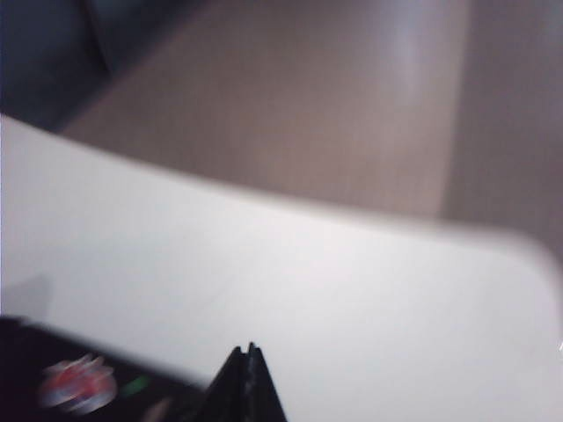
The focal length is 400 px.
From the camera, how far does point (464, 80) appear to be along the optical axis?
1.976 metres

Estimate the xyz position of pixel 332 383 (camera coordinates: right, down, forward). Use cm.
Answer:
(3.5, 13.5, 31.0)

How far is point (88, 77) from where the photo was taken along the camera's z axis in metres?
1.777

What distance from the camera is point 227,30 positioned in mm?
2261

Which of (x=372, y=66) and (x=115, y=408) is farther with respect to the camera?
(x=372, y=66)

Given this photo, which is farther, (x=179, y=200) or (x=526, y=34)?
(x=526, y=34)

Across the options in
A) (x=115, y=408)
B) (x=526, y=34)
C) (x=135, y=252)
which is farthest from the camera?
(x=526, y=34)

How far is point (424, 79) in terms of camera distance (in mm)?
1976

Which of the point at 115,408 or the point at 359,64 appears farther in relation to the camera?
the point at 359,64

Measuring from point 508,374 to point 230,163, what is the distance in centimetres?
135.2

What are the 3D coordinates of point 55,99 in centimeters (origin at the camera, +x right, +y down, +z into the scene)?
(-94.9, -45.3, 165.4)

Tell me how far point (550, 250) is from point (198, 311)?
4.489 ft

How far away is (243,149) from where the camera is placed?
162.5cm

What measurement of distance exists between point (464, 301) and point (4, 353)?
1.214ft

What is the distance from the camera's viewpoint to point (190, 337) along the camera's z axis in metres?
0.332

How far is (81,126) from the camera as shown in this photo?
1.696 m

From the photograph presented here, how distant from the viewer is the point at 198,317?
344mm

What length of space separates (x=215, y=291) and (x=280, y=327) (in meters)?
0.068

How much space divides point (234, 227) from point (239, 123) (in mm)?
1390

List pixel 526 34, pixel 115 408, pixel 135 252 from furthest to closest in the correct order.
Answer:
pixel 526 34, pixel 135 252, pixel 115 408

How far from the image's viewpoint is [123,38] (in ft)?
6.358

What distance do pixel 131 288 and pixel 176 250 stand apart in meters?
0.054

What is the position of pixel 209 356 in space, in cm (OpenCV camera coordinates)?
(-6.2, 11.8, 32.2)
